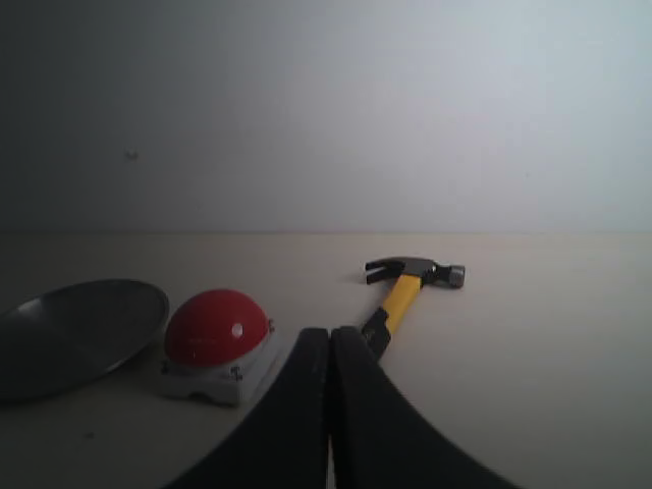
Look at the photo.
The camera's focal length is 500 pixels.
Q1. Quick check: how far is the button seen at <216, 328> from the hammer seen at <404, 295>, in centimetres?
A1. 19.9 cm

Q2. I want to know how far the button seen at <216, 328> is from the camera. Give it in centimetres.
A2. 42.4 cm

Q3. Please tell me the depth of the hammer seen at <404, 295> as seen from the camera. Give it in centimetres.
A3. 51.9 cm

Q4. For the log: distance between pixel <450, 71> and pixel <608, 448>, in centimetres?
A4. 42.8 cm

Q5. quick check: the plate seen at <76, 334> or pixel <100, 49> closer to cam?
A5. The plate seen at <76, 334>

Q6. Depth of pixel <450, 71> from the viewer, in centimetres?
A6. 60.8 cm

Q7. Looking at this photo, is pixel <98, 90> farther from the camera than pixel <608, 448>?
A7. Yes

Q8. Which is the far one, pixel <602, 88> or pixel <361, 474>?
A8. Pixel <602, 88>

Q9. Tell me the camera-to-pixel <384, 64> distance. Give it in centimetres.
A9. 62.3 cm

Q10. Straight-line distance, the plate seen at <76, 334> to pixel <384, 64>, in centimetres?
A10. 47.4 cm

